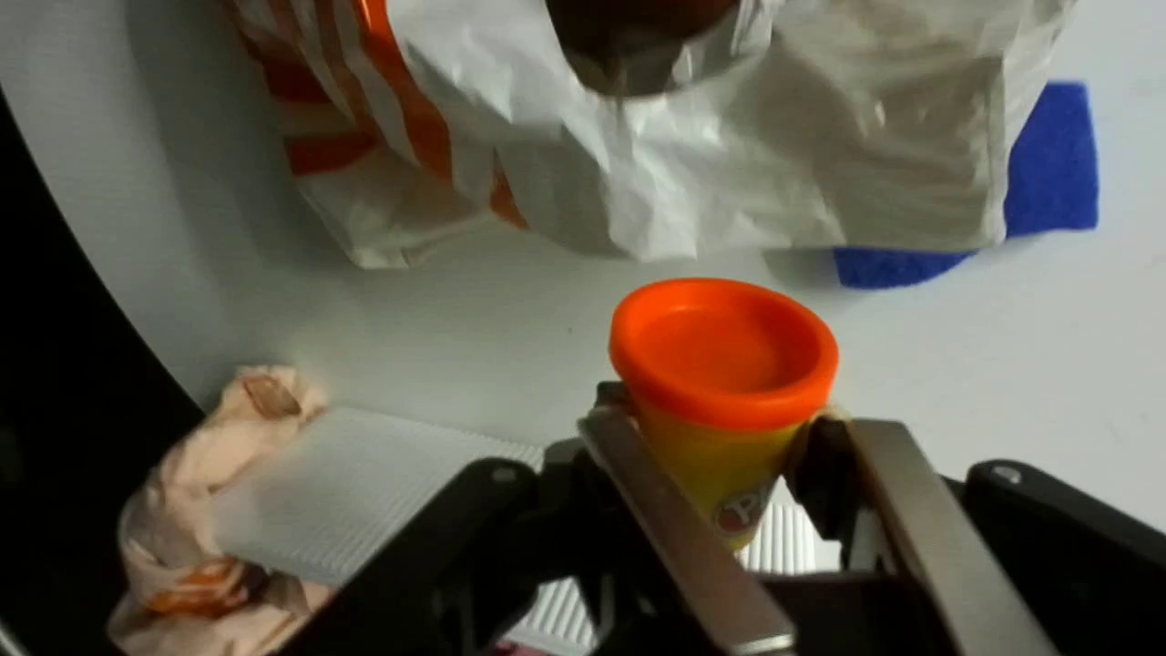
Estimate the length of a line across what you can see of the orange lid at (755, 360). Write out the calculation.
Actual size: about 4.8 cm
Edges: (611, 330), (834, 377)
Size in pixels = sqrt((834 - 611)^2 + (377 - 330)^2) = 228 px
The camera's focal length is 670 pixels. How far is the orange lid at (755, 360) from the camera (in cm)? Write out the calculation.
Distance = focal length * actual size / size in pixels = 670 * 4.8 / 228 = 14.1 cm
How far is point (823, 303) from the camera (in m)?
0.373
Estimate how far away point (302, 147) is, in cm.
36.9
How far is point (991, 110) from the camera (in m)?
0.208
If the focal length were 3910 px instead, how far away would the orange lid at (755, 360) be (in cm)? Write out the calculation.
Distance = focal length * actual size / size in pixels = 3910 * 4.8 / 228 = 82.3 cm
